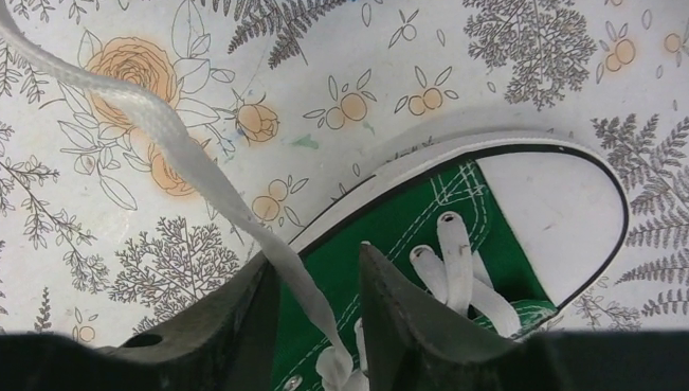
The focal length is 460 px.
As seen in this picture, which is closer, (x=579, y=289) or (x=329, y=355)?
(x=329, y=355)

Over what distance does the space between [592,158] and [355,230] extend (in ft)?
0.33

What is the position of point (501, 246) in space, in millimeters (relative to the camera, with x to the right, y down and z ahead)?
(60, 20, 180)

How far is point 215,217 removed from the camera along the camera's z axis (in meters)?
0.21

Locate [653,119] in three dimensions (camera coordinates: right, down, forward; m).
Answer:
(0.150, -0.037, 0.229)

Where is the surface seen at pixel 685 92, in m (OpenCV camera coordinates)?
(0.165, -0.050, 0.230)

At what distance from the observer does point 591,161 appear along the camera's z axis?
189 millimetres

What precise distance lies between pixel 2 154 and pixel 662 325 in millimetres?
330

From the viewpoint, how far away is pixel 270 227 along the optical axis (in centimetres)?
21.1

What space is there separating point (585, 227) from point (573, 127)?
6.1 centimetres

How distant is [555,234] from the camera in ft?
0.60

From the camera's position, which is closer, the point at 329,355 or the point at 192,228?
the point at 329,355

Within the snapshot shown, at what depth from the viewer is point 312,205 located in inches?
8.35

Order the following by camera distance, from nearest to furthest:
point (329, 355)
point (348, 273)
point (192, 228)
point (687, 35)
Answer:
point (329, 355) < point (348, 273) < point (192, 228) < point (687, 35)

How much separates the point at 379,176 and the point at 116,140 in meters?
0.12

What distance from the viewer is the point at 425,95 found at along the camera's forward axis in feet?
0.70

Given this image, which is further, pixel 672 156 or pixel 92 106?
pixel 672 156

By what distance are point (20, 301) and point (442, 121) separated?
0.693ft

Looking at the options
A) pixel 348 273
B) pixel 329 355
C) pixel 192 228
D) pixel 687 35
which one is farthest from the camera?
pixel 687 35

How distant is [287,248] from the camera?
0.455ft

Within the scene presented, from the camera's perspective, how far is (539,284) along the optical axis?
0.598ft

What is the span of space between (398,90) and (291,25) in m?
0.06

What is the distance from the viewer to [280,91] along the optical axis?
20.4cm
